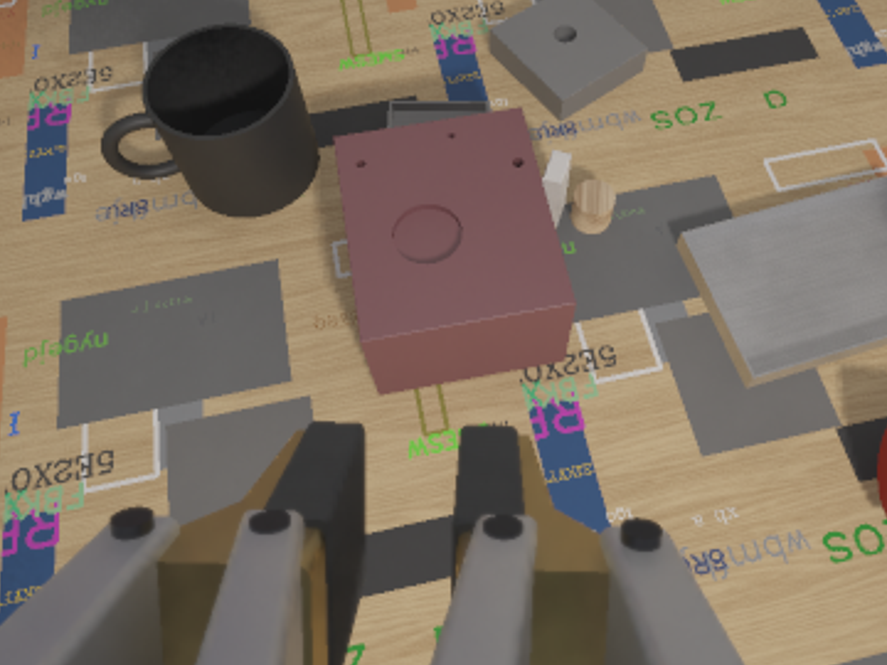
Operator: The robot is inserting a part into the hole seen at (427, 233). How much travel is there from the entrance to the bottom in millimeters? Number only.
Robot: 5
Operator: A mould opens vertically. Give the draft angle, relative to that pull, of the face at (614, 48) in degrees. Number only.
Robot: 89
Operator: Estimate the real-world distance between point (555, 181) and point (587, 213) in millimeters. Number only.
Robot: 38
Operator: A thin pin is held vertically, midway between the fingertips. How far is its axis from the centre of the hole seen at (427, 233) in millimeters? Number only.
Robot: 200
